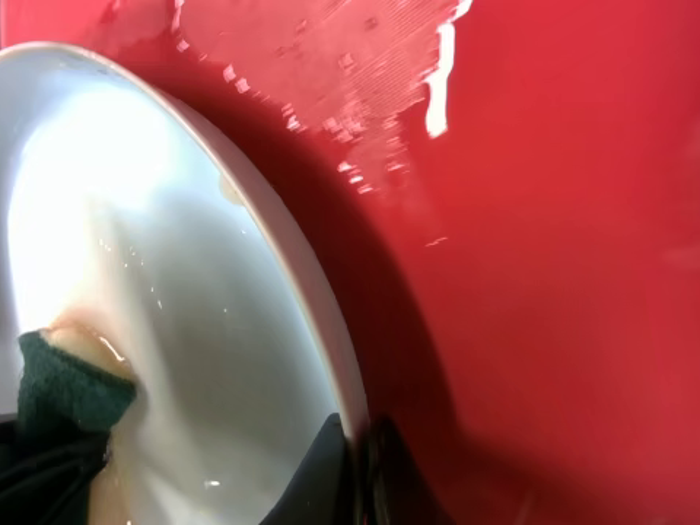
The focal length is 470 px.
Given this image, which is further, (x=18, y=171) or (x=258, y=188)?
(x=18, y=171)

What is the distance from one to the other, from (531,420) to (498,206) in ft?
0.129

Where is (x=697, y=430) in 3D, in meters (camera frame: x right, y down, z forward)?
(0.053, 0.026, 0.071)

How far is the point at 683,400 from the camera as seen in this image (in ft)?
0.233

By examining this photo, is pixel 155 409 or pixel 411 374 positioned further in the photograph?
pixel 155 409

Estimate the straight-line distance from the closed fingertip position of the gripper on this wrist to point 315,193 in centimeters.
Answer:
5.0

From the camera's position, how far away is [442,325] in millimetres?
90

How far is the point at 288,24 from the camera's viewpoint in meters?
0.095

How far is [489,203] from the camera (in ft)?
0.264

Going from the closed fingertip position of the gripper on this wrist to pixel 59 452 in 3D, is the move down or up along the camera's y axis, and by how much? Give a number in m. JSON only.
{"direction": "down", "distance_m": 0.024}

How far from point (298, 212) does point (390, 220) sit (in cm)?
2.2

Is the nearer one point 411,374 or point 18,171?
point 411,374

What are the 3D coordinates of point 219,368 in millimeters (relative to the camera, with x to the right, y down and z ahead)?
(-33, 27, 121)

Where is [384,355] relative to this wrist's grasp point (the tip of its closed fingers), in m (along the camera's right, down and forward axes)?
(0.005, -0.015, 0.002)

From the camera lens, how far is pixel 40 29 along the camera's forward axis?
14.1 centimetres

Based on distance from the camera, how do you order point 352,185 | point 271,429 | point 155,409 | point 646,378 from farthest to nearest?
point 155,409 > point 271,429 > point 352,185 > point 646,378

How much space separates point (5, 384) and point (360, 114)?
0.174 meters

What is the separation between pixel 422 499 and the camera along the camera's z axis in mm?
61

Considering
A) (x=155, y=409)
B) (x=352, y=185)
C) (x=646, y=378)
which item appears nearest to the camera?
(x=646, y=378)

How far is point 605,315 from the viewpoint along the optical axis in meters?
0.074

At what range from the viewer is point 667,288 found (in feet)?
0.227

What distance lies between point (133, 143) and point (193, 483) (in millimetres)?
98

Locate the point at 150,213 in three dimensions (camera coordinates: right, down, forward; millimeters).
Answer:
(-52, -13, 123)

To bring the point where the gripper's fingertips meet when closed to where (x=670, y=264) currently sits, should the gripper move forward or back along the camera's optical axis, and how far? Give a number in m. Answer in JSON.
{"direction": "back", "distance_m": 0.027}

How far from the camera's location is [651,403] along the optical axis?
0.073 metres

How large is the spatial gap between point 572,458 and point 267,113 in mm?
90
